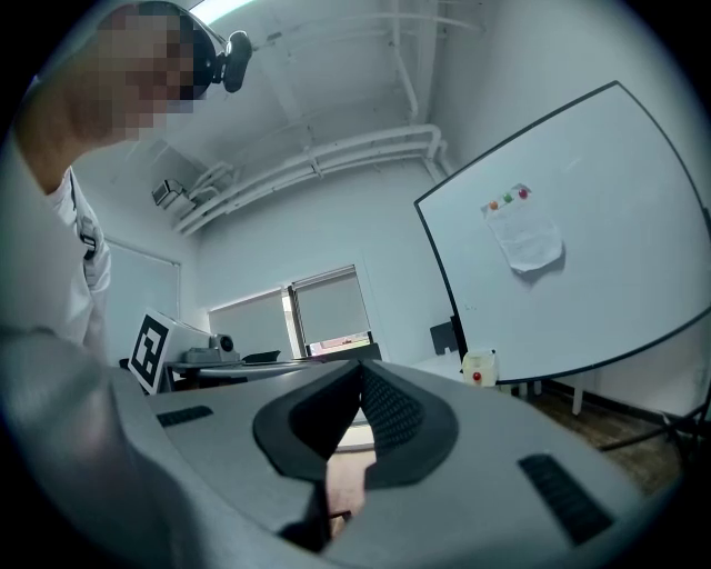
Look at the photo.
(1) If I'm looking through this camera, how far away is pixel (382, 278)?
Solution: 60.1 in or so.
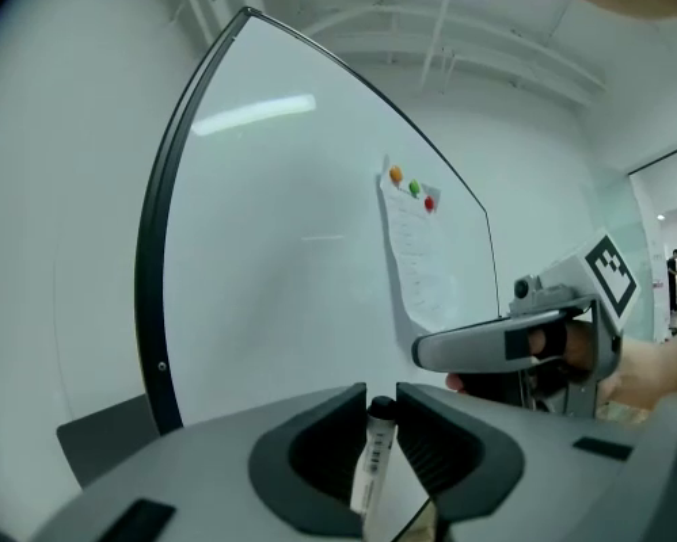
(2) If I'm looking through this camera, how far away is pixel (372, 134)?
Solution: 12.2 in or so.
